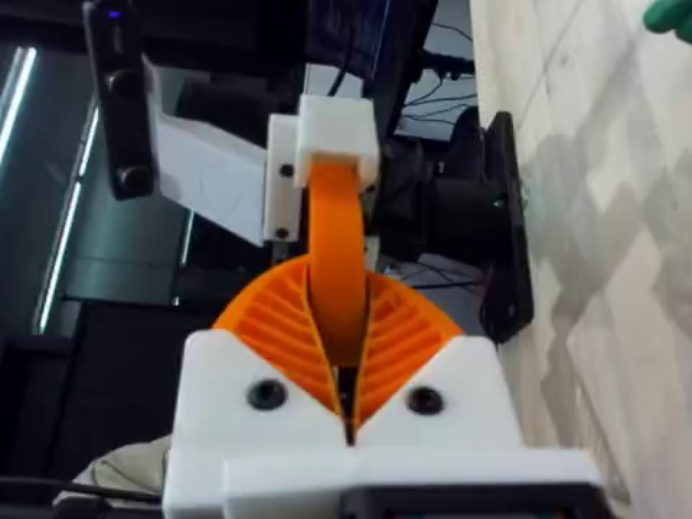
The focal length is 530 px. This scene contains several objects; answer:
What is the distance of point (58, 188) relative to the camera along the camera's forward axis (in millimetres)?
2841

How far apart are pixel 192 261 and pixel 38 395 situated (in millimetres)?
1300

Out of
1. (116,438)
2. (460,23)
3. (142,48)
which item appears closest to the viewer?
(142,48)

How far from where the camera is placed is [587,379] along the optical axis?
0.309m

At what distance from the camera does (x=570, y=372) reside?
1.075 ft

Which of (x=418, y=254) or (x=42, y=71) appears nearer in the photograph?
(x=418, y=254)

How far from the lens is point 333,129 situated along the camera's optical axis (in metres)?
0.220

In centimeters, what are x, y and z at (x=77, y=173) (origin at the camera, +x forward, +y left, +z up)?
(288.6, 148.5, 47.5)

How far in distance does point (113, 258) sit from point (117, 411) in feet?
5.134

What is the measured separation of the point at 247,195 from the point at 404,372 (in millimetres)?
199

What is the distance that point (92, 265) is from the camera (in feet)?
10.034

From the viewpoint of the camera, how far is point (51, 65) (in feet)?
9.738

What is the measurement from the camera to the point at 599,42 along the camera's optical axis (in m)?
0.333

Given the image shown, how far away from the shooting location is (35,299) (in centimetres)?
265.4

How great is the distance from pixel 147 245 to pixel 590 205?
3.110 m

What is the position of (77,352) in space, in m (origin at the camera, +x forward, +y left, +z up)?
(1.773, 0.907, -0.314)

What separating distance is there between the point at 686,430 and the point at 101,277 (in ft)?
10.572

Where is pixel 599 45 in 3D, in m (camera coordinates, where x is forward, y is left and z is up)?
(0.333, -0.160, 0.136)

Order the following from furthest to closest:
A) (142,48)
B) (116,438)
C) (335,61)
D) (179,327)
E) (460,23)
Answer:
(460,23)
(179,327)
(116,438)
(335,61)
(142,48)

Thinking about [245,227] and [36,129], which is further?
[36,129]

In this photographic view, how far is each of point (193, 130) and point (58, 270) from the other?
2802 mm

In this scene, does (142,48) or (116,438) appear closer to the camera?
(142,48)

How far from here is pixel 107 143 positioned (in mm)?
325
